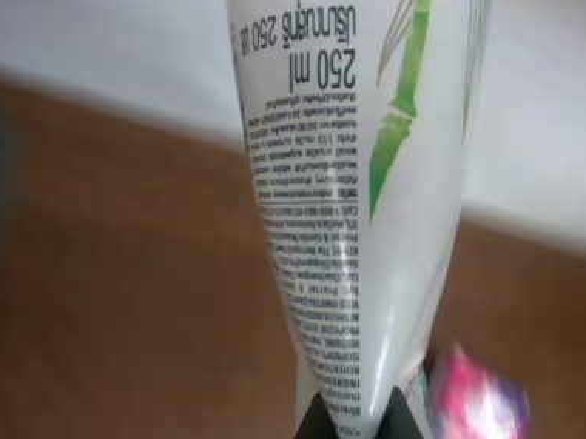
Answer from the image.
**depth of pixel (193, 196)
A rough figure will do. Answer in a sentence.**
Measured from the camera, pixel (193, 196) is 0.66 m away.

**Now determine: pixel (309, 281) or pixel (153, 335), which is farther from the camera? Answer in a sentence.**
Out of pixel (309, 281) and pixel (153, 335), the one further from the camera is pixel (153, 335).

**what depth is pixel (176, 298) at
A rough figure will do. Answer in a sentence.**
The estimated depth of pixel (176, 298) from the camera is 0.59 m.

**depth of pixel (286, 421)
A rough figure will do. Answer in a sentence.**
Relative to the camera, pixel (286, 421) sits at a depth of 0.57 m.

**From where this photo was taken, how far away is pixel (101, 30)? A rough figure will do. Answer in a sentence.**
The camera sees pixel (101, 30) at a depth of 0.53 m.

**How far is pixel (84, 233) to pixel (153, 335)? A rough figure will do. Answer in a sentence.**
Measured point to point, pixel (84, 233) and pixel (153, 335) are 0.14 m apart.

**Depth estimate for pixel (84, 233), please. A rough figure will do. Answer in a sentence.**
The depth at pixel (84, 233) is 0.59 m.

